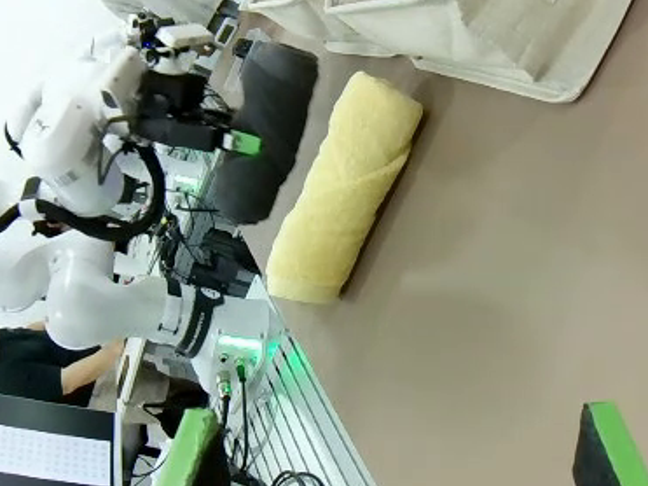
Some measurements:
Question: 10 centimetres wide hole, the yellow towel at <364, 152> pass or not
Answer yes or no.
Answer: Yes

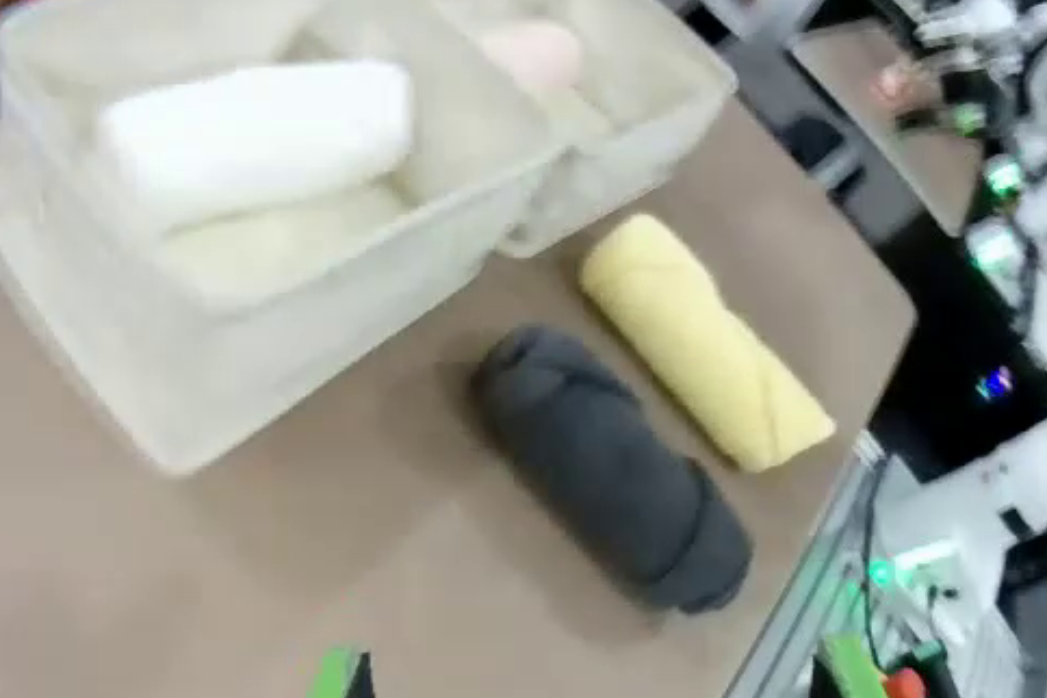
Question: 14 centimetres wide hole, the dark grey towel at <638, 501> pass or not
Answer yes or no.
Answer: Yes

